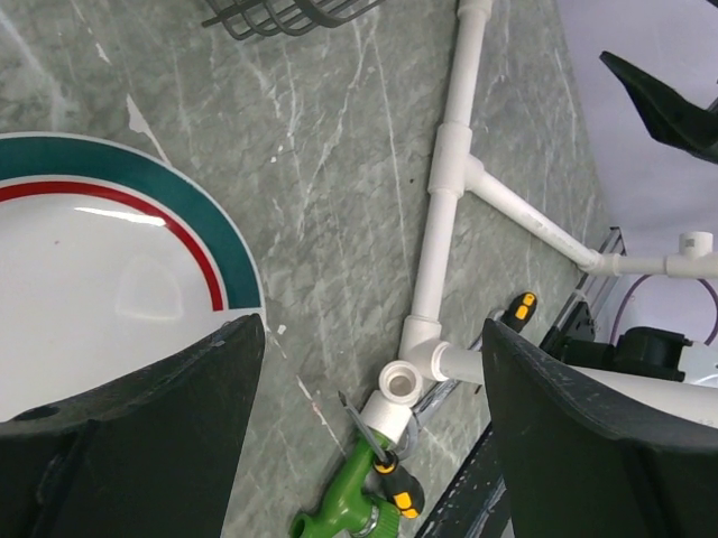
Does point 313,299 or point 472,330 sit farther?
point 472,330

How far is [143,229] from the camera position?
27.7 cm

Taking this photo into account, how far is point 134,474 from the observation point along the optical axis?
0.256 ft

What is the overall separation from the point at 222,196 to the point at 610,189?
662 mm

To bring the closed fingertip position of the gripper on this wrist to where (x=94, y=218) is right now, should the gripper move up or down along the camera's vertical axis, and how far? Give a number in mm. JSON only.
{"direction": "up", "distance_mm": 45}

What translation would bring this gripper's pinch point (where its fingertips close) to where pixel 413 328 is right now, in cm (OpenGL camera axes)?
(4.4, -3.4, -27.0)

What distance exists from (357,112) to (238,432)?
1.069 ft

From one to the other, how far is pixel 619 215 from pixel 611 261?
0.162 m

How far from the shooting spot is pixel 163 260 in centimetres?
28.5

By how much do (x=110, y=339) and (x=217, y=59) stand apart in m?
0.187

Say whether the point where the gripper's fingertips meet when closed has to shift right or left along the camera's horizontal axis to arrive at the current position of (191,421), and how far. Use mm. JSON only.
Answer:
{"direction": "left", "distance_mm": 38}

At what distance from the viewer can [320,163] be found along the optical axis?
377 millimetres

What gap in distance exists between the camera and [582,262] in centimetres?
65.8

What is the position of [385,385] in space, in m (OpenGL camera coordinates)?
(0.021, -0.092, -0.381)

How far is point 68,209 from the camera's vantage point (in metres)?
0.254

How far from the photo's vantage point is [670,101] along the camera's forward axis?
0.302 meters

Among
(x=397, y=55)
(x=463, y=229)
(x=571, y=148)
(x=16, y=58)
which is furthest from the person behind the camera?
(x=571, y=148)

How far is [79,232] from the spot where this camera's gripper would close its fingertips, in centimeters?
18.6

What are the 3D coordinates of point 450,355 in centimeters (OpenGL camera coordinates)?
(7.5, -7.1, -39.0)

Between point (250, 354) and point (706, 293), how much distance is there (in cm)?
86.2

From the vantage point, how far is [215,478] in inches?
4.45

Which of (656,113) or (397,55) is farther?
(397,55)

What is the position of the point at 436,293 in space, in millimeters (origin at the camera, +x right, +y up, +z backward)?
(70, -21, -427)

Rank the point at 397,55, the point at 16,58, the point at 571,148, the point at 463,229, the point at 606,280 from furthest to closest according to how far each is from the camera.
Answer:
the point at 606,280 > the point at 571,148 > the point at 463,229 > the point at 397,55 > the point at 16,58

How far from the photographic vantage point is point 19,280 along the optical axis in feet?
0.788
